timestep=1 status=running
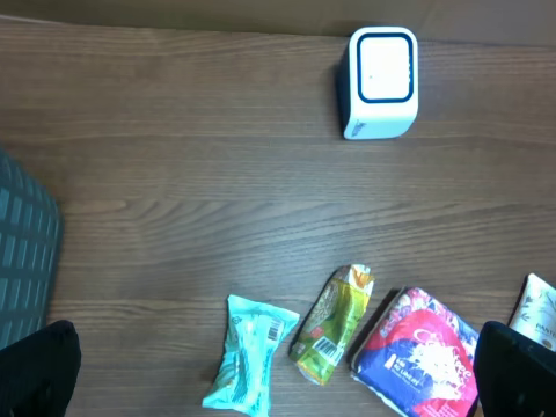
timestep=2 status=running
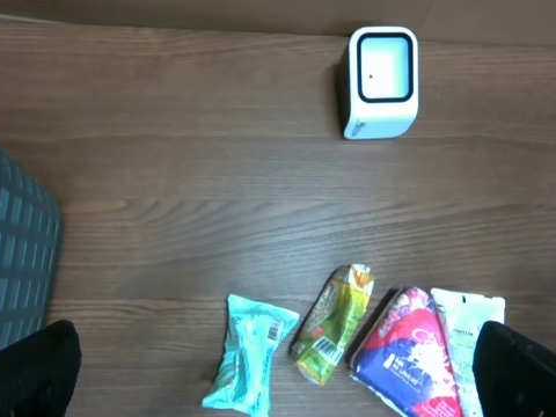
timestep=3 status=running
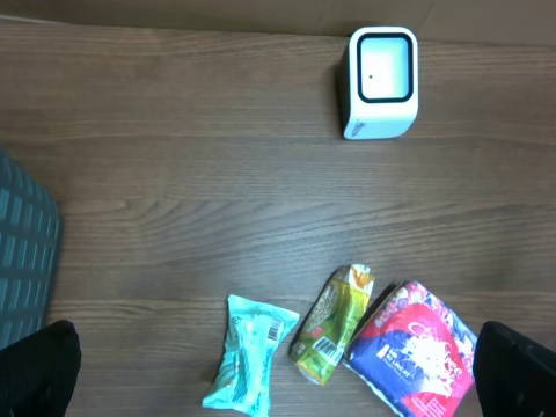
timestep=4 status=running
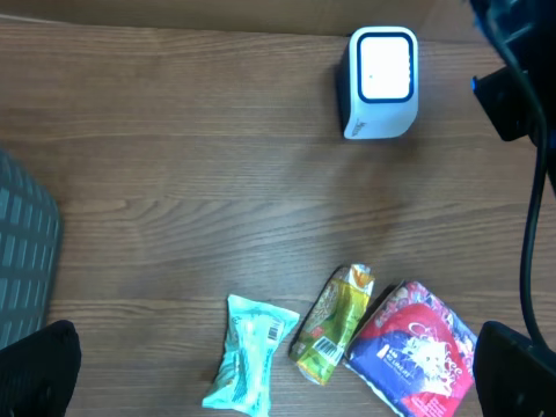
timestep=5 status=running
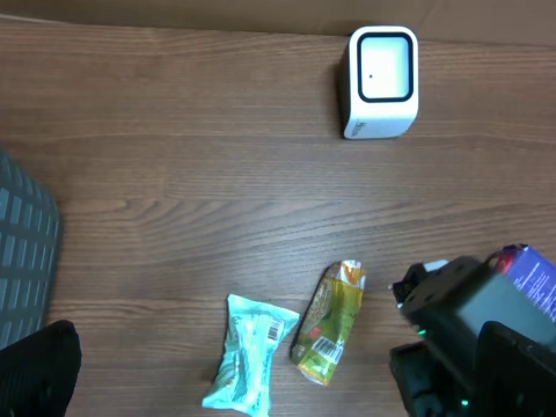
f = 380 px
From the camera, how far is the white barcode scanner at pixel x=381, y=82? 47.0 centimetres
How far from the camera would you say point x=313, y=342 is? 41.4 centimetres
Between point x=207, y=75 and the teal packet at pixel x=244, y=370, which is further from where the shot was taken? point x=207, y=75
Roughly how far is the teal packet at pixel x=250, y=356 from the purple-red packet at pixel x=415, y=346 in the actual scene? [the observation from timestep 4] 18.0 centimetres
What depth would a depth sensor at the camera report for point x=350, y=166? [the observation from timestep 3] 51.8 centimetres
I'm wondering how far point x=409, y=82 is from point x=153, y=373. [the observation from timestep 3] 47.0 centimetres
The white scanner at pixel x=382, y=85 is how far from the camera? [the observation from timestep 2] 47.1 centimetres
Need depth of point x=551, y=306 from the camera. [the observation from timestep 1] 50.2 centimetres
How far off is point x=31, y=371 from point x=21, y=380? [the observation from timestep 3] 0.3 centimetres
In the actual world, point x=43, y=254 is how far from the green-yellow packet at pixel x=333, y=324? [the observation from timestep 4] 32.4 centimetres
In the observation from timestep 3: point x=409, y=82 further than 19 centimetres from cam yes
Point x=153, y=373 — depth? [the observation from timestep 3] 43.4 centimetres
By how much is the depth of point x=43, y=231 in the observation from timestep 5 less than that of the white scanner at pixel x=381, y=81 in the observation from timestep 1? 7.8 centimetres
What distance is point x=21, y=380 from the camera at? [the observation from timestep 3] 7.1 centimetres
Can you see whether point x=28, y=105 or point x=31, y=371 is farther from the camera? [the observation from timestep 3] point x=28, y=105
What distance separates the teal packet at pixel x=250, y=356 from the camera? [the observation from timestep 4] 41.5 centimetres
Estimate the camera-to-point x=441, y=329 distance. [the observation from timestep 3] 42.0 centimetres
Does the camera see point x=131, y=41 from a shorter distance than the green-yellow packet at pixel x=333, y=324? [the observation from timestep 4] no
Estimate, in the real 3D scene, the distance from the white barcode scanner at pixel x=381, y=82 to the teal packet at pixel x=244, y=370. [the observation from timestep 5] 37.8 centimetres
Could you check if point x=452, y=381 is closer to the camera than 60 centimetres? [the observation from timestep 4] yes
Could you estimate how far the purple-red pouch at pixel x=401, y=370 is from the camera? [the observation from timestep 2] 40.4 centimetres
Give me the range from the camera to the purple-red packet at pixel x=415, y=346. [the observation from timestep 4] 40.9 centimetres
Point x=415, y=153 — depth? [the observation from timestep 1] 53.4 centimetres
